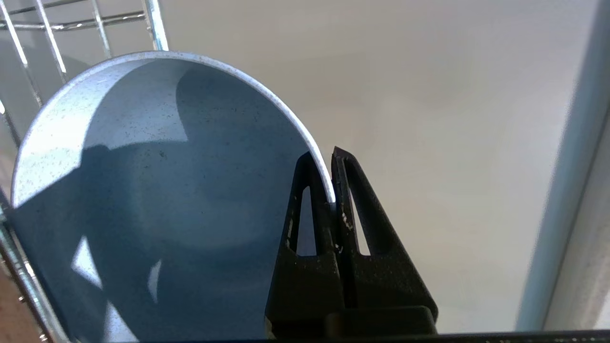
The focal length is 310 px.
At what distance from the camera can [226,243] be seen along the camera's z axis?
171 mm

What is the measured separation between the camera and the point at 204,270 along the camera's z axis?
0.171 m

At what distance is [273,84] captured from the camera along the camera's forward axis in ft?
0.709
